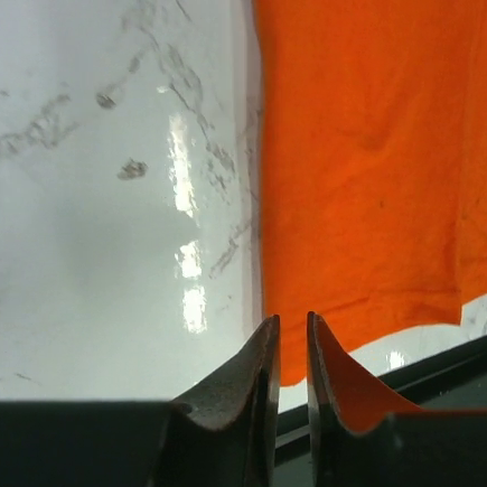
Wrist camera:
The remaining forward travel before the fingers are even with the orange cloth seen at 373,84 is 11.0 centimeters.
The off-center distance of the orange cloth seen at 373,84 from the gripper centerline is 3.7 centimeters right.
